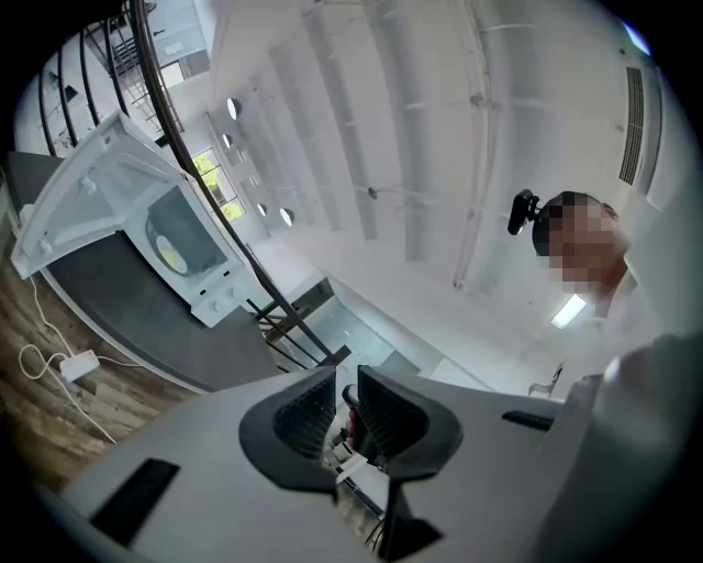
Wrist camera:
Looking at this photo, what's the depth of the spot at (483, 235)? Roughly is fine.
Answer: 193 cm
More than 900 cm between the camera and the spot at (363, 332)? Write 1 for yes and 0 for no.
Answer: 0
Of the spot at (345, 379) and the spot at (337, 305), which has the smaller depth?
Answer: the spot at (345, 379)
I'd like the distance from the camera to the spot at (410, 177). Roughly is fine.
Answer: 251 cm
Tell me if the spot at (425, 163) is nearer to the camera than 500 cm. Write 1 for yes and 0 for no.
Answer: 1
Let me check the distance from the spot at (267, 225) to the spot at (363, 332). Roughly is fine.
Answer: 655 cm
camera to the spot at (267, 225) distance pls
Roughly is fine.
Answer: 730 cm
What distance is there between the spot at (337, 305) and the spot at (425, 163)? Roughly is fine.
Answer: 479 cm
